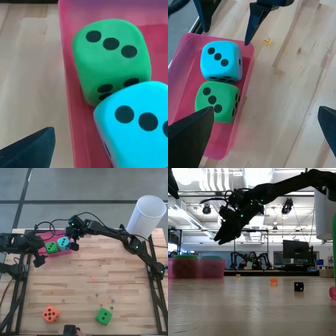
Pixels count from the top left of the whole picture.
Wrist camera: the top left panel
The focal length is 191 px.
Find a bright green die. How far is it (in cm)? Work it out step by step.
Position in the image: (110, 58)
Endpoints: (77, 70), (146, 47)
Size in the image = sqrt((146 - 77)^2 + (70 - 47)^2) = 73 px
Actual size ≈ 7.7 cm
Depth = focal length * actual size / size in the image = 191 * 7.7 / 73 = 20.1 cm
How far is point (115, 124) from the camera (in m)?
0.166
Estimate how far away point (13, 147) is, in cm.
7.7
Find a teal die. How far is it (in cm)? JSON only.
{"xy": [147, 129], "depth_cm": 16.4}
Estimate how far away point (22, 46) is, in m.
0.306
